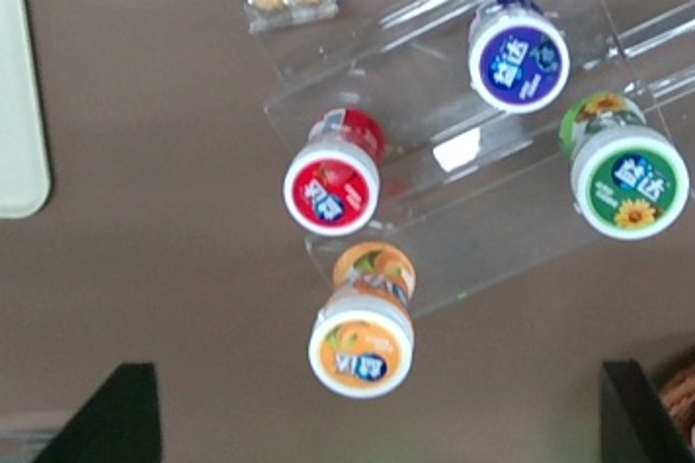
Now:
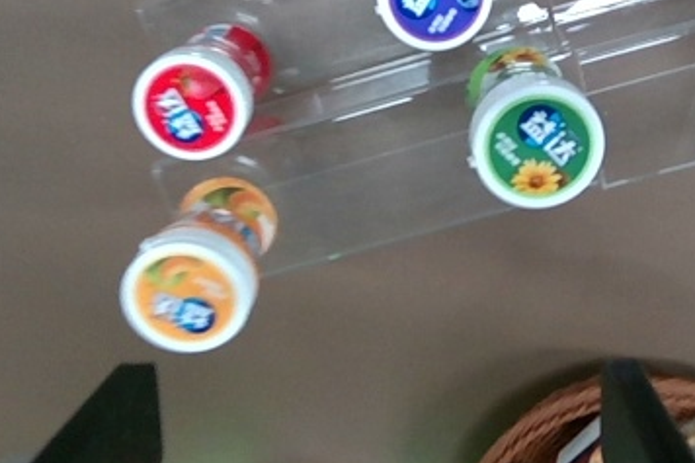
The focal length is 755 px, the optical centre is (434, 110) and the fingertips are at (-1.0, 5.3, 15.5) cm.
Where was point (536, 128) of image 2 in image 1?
[627, 173]
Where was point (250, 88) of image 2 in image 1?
[375, 167]
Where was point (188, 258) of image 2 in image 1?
[357, 322]
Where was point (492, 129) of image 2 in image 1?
[591, 181]
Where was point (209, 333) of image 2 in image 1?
[384, 379]
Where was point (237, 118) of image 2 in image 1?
[370, 195]
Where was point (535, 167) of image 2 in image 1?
[632, 205]
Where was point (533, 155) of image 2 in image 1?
[629, 195]
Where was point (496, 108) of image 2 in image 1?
[591, 163]
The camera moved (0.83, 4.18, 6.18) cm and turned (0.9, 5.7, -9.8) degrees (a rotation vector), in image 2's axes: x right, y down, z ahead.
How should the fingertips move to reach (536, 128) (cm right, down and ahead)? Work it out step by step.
In image 1: (627, 173)
Lens distortion: small
Without the rotation = (627, 173) rotated by (-0.9, -5.7, 9.8) degrees = (535, 209)
Parallax in y = 209 - 128 = 81 px
Pixels from centre = 209 - 110 = 99 px
Depth = (focal length × move down - pixels from centre × move ahead) / parallax = (755 × 4.18 - 99 × 6.18) / 81 = (3155.9 - 611.82) / 81 = 2544.08 / 81 = 31.4 cm
Right of the camera = (x - centre x) × depth / focal length = (536 - 434) × 31.4 / 755 = 4.2 cm
Down from the camera = (y - centre y) × depth / focal length = (128 - 110) × 31.4 / 755 = 0.7 cm
Offset = (right, down, depth) - fingertips = (4.2, 0.7, 31.4) - (-1.0, 5.3, 15.5) = (5.2, -4.6, 15.9) cm
If I closed now, would that point be between the fingertips? no
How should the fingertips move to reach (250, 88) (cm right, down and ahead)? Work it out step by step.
In image 1: (375, 167)
Lens distortion: small
Without the rotation = (375, 167) rotated by (-0.9, -5.7, 9.8) degrees = (289, 162)
Parallax in y = 162 - 88 = 74 px
Pixels from centre = 162 - 110 = 52 px
Depth = (focal length × move down - pixels from centre × move ahead) / parallax = (755 × 4.18 - 52 × 6.18) / 74 = (3155.9 - 321.36) / 74 = 2834.54 / 74 = 38.3 cm
Right of the camera = (x - centre x) × depth / focal length = (250 - 434) × 38.3 / 755 = -9.3 cm
Down from the camera = (y - centre y) × depth / focal length = (88 - 110) × 38.3 / 755 = -1.1 cm
Offset = (right, down, depth) - fingertips = (-9.3, -1.1, 38.3) - (-1.0, 5.3, 15.5) = (-8.3, -6.4, 22.8) cm
If I closed now, would that point be between the fingertips? no
